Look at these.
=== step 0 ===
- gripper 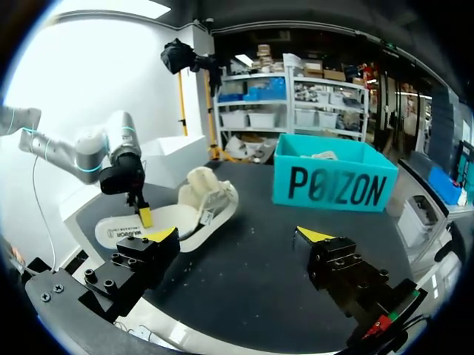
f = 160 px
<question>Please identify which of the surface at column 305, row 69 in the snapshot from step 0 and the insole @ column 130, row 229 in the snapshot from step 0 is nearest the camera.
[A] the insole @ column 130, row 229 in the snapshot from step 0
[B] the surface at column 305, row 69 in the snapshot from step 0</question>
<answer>A</answer>
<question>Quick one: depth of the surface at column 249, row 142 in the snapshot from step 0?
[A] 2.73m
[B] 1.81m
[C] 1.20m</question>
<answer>A</answer>
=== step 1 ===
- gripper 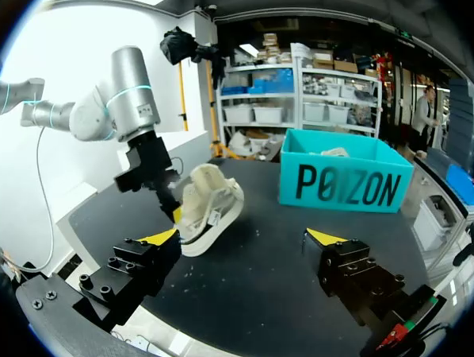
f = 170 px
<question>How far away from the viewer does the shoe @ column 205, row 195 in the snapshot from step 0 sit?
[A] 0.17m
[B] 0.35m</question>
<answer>B</answer>
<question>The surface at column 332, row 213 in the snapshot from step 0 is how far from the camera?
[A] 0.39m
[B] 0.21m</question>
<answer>A</answer>
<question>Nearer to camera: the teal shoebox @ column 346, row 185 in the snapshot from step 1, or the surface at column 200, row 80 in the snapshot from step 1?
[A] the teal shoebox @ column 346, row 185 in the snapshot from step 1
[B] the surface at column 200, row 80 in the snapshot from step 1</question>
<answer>A</answer>
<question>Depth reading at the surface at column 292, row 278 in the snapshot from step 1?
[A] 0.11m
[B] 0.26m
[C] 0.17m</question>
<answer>B</answer>
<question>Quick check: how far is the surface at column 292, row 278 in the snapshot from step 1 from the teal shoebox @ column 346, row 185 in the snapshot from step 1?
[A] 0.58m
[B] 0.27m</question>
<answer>B</answer>
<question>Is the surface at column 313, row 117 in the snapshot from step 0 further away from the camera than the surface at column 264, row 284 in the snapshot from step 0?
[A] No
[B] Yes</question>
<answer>B</answer>
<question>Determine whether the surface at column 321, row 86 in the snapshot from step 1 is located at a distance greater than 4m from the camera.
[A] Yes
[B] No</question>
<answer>B</answer>
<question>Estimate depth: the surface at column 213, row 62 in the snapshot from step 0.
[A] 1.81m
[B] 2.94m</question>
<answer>A</answer>
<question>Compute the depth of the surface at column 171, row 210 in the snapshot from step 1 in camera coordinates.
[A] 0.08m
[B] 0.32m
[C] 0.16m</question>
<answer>B</answer>
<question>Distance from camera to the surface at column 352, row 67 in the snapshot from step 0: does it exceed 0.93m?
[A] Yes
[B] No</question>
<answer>A</answer>
